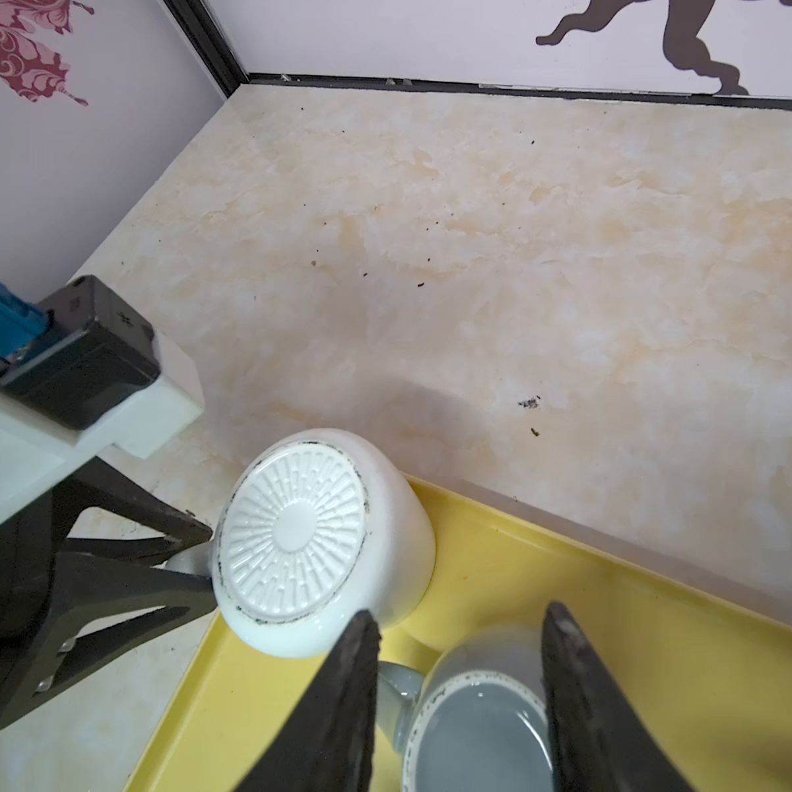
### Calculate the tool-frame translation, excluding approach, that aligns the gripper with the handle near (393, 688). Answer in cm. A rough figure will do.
left by 3 centimeters, down by 10 centimeters

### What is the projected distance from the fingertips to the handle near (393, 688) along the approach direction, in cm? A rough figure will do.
5 centimeters

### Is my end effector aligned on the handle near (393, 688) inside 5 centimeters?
no

